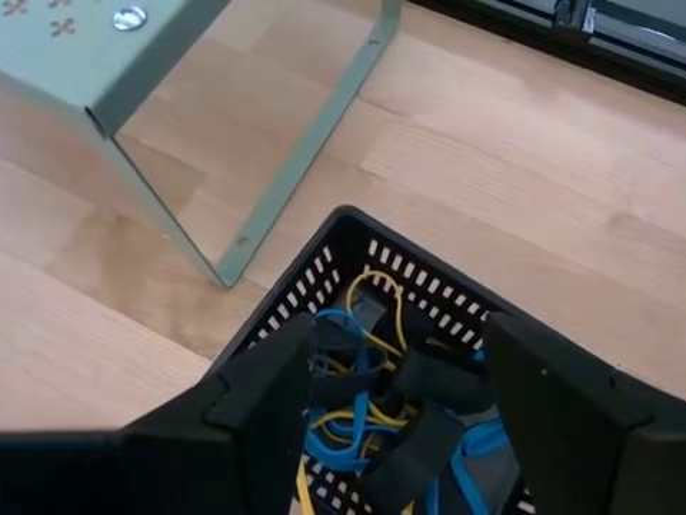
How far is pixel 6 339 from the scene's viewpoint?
0.25 m

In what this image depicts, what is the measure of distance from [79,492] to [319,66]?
320 millimetres

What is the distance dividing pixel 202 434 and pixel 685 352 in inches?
11.01

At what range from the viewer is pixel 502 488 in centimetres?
21.7

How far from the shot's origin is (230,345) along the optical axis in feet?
0.63

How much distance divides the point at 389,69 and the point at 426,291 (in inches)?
6.85

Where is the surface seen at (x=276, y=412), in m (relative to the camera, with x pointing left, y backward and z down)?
(0.010, -0.073, 0.024)

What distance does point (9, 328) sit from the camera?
0.25 metres

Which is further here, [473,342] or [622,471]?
[473,342]

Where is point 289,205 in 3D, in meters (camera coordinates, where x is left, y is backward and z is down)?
(0.032, -0.279, -0.031)

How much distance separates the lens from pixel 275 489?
2.94 inches

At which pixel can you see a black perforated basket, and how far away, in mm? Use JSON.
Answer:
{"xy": [379, 272], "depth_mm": 235}

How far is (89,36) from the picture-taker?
126mm

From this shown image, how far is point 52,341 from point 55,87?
17.6 centimetres

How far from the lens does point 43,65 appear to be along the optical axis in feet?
0.40

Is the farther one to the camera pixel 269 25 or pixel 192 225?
pixel 269 25

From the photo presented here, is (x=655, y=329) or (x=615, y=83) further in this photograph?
(x=615, y=83)

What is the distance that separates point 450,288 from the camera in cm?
21.1
